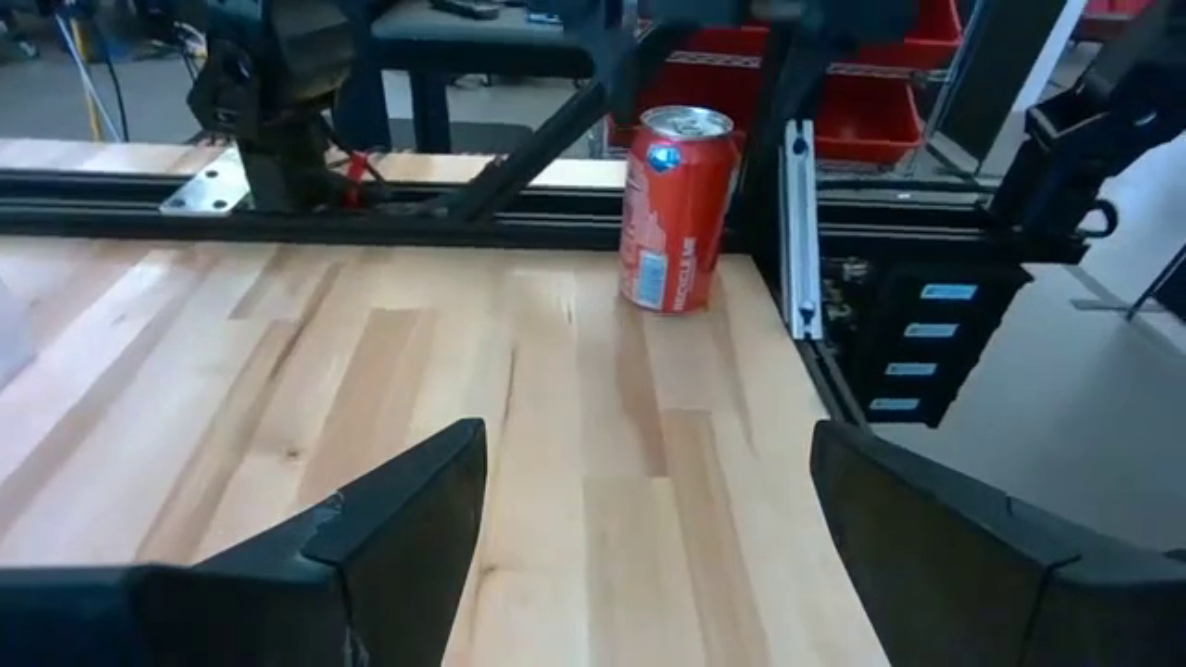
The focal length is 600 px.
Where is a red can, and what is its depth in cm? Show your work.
Location: (681, 169)
Edge pixels: (651, 308), (694, 109)
Apparent span = sqrt((694 - 651)^2 + (308 - 109)^2) = 204 px
Physical span ≈ 12.4 cm
Depth = focal length * physical span / apparent span = 600 * 12.4 / 204 = 36.5 cm
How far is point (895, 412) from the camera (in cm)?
57.5
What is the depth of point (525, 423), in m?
0.321
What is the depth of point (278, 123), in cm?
40.8
